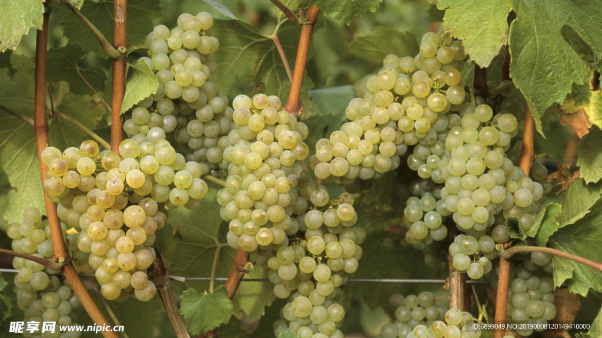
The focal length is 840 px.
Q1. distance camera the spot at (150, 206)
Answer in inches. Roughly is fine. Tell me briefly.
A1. 25 inches from the camera.

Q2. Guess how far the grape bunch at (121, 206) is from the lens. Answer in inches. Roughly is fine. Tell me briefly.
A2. Depth: 25 inches.

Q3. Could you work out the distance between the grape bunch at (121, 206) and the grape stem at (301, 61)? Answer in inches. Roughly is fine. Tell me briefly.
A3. 7 inches

